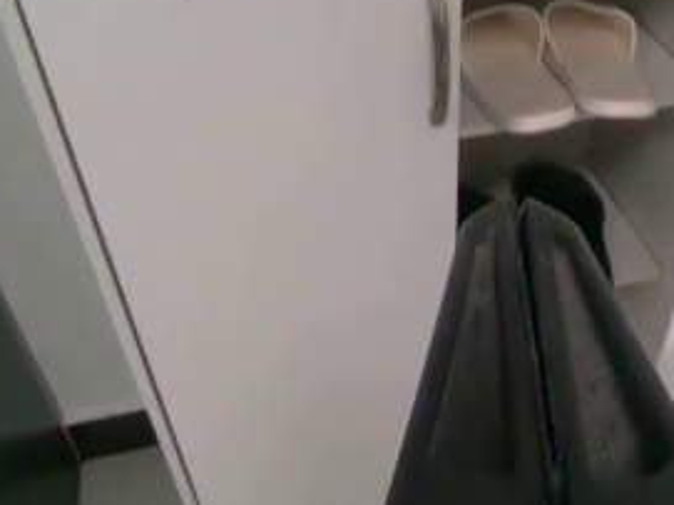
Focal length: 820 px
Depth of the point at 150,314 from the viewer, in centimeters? 62.3 cm
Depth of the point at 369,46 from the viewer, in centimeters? 51.1 cm
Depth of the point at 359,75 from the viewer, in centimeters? 52.3 cm
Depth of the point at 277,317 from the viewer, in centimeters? 64.8 cm
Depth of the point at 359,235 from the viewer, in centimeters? 60.8 cm
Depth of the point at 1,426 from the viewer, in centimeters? 87.7 cm
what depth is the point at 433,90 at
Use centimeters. 53.8 cm
